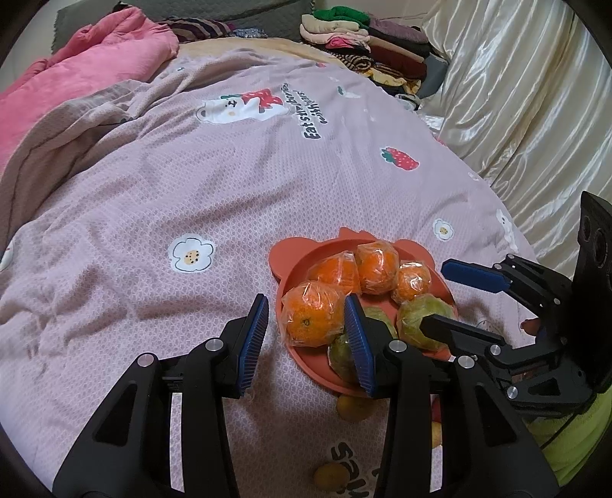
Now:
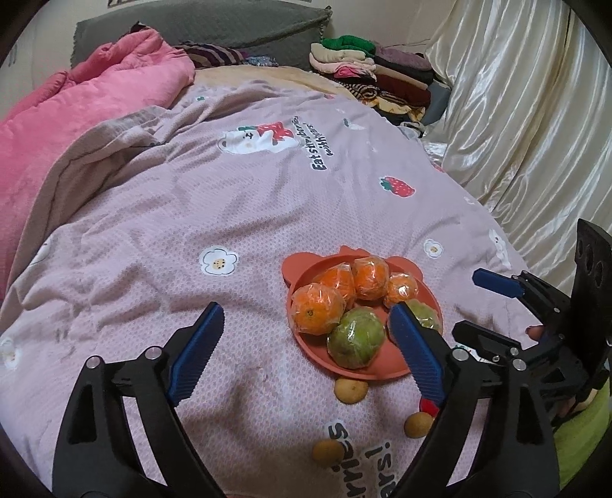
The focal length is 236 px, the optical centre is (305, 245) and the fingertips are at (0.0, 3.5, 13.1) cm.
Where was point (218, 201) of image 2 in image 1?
[192, 178]
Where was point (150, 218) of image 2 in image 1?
[113, 206]
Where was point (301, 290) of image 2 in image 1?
[295, 291]
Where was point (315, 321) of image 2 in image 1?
[313, 332]
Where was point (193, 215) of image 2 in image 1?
[163, 197]
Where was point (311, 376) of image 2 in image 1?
[309, 393]
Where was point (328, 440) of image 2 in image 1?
[331, 463]
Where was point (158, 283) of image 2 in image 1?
[119, 288]
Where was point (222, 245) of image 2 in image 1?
[195, 233]
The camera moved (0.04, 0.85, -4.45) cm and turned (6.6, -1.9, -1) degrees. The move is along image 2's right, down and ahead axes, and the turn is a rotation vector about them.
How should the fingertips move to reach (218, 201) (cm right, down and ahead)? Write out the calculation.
Same point in image 1: (192, 178)
Lens distortion: too large to triangulate
Depth ~ 24.6 cm
Right of the camera ~ -9.7 cm
Down from the camera ~ -4.9 cm
From the fingertips = (right, down, depth) - fingertips = (-9.7, -4.9, 24.6) - (0.0, 3.5, 13.1) = (-9.7, -8.4, 11.5) cm
Would closing now pinch that exact spot? no
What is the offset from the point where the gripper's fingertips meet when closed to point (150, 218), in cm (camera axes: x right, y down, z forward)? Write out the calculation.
Same point in image 1: (113, 206)
Lens distortion: too large to triangulate
Depth ~ 20.3 cm
Right of the camera ~ -16.0 cm
Down from the camera ~ -2.7 cm
From the fingertips = (right, down, depth) - fingertips = (-16.0, -2.7, 20.3) - (0.0, 3.5, 13.1) = (-16.0, -6.2, 7.2) cm
Would closing now pinch that exact spot? no
